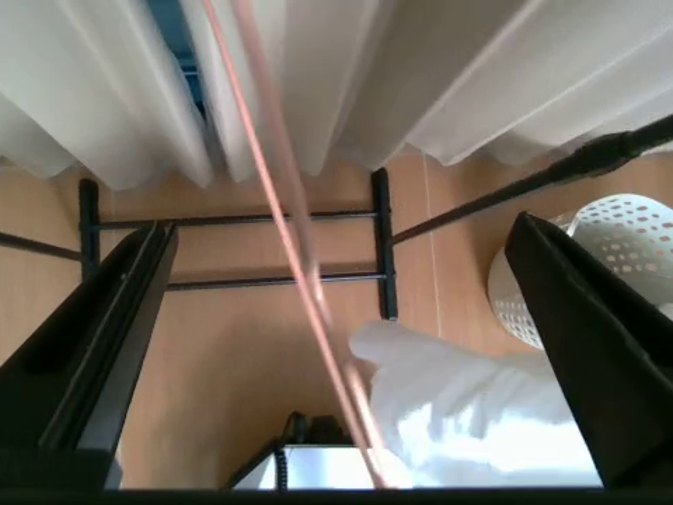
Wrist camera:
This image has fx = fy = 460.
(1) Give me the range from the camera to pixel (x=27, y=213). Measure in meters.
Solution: Roughly 1.104 meters from the viewpoint.
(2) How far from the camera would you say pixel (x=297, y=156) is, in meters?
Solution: It's about 1.089 meters away.
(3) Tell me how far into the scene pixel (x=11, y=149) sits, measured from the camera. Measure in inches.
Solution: Roughly 36.2 inches.
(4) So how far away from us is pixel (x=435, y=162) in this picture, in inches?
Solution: I'd estimate 50.4 inches.
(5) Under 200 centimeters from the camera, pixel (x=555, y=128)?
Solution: yes
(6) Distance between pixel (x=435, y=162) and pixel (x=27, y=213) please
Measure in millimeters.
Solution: ~1075 millimeters
